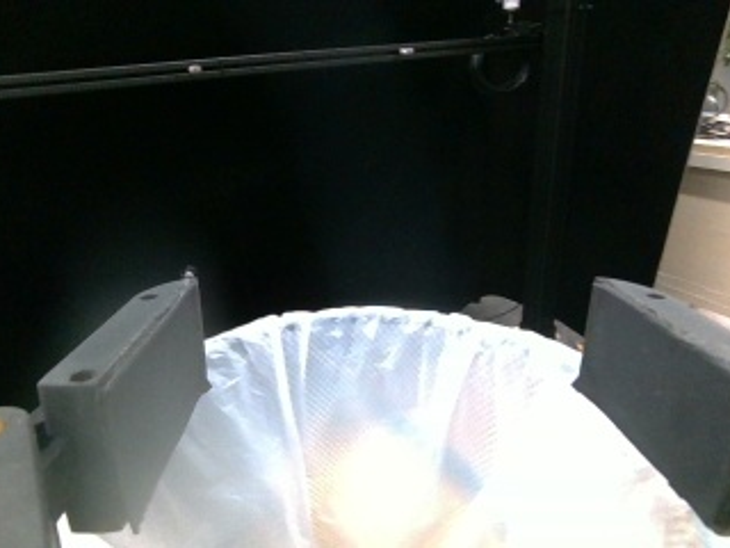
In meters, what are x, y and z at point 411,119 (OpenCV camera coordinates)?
(0.141, -0.466, 1.505)

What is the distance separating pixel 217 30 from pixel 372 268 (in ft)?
2.704

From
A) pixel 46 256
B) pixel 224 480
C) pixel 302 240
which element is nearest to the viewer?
pixel 224 480

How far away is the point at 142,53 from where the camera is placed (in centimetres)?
107.0

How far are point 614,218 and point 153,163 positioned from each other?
1285mm

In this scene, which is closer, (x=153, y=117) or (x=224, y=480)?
(x=224, y=480)

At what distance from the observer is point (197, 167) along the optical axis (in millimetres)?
1221

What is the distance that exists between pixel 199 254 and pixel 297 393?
110.7 centimetres

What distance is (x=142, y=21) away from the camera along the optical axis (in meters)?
1.050

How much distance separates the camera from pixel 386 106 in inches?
56.72

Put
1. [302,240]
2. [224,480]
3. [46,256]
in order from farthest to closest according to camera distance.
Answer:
1. [302,240]
2. [46,256]
3. [224,480]

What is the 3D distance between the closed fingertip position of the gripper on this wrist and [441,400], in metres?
0.181

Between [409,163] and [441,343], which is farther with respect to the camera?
[409,163]

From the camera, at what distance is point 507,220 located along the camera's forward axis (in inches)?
71.53

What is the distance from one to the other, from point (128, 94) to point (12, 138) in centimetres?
25.4

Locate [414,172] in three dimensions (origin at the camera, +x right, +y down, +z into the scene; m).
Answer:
(0.155, -0.322, 1.582)

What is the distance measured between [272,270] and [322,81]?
0.542 m

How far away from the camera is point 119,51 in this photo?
104.8cm

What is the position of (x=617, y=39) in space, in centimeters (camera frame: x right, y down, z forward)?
(67.4, -62.6, 134.3)

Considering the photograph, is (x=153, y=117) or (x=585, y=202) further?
(x=585, y=202)

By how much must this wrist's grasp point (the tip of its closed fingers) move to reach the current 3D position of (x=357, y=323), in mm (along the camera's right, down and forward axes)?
(-10, 20, 173)

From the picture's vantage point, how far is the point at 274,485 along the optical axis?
0.912 feet

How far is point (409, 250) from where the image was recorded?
1683 mm

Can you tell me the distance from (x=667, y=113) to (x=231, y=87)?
3.587 ft

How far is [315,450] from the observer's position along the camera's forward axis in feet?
0.945

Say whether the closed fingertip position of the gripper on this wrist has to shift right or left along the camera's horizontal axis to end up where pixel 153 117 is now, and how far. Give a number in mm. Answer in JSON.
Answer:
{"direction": "left", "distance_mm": 495}

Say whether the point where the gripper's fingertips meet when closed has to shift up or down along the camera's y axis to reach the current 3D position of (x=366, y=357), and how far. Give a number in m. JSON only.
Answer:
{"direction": "down", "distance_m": 0.040}
